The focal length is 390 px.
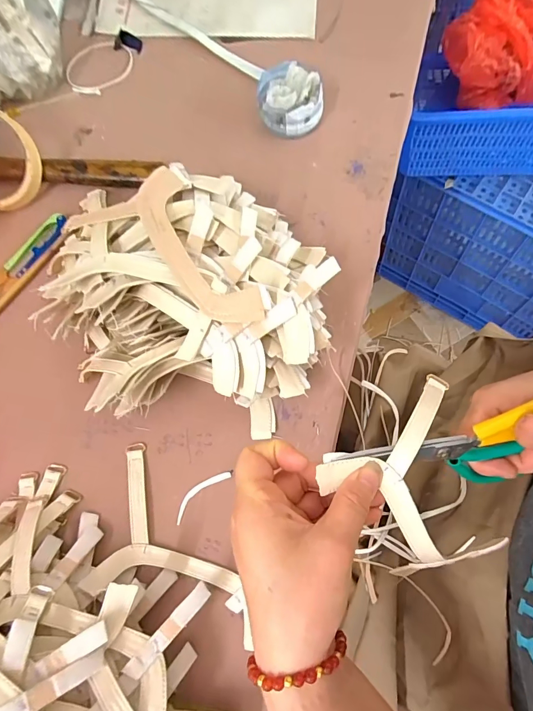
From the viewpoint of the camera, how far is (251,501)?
0.649 ft

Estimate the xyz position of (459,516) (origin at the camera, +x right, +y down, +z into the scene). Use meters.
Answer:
(0.176, 0.149, 0.311)

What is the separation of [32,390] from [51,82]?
36.3 centimetres

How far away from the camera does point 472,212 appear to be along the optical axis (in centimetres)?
85.2

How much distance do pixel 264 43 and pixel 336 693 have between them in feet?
2.15

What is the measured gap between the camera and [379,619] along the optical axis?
290 millimetres

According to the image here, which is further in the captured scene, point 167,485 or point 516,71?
point 516,71

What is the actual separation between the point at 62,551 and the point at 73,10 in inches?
24.88

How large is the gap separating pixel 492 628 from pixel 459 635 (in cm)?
3.2

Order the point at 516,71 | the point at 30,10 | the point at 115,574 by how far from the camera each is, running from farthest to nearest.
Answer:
1. the point at 516,71
2. the point at 30,10
3. the point at 115,574

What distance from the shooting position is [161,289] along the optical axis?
338mm

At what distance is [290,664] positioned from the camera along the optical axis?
0.521 feet

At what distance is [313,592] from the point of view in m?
0.17

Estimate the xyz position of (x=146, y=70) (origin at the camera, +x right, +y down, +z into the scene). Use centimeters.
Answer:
(-13.3, -31.8, 53.9)

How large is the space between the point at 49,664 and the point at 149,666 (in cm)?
6.2

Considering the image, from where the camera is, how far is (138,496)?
34.0 cm

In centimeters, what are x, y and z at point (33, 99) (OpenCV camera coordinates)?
(-25.4, -27.2, 52.6)

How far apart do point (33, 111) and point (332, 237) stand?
14.66 inches

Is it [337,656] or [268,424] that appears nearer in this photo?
[337,656]

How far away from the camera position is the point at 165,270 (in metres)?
0.34

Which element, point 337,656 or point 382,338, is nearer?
point 337,656

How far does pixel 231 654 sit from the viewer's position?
0.937ft

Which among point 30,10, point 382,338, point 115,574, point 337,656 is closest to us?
point 337,656
